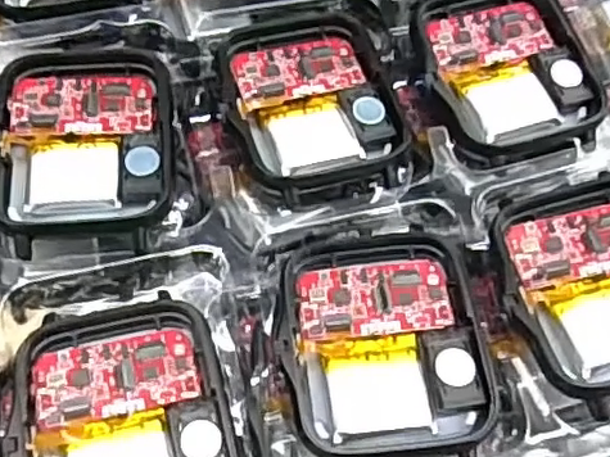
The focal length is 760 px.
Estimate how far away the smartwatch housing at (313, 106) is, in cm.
17.2
